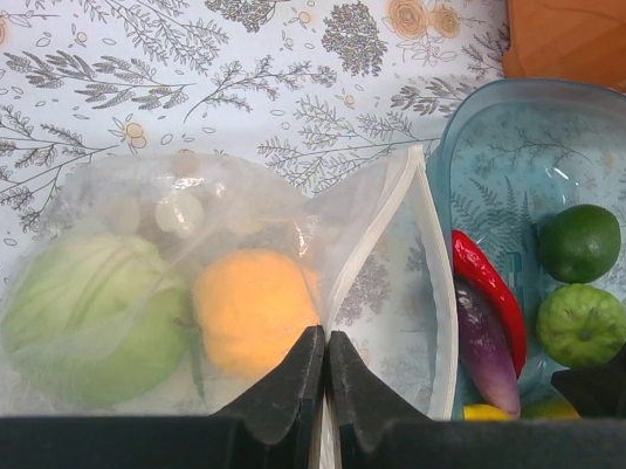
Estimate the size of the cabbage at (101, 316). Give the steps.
Physical span ≈ 9.6 cm
Endpoints: (61, 398), (141, 237)
Span in the image = √((141 - 61)² + (398 - 237)²) = 180 px
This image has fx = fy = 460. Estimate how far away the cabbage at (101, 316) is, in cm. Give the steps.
Depth = focal length · physical span / span in the image = 460 · 9.6 / 180 = 24.5 cm
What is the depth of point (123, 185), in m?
0.311
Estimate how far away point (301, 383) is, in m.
0.097
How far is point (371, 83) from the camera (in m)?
0.384
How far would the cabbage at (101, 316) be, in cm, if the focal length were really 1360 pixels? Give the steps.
Depth = focal length · physical span / span in the image = 1360 · 9.6 / 180 = 72.5 cm
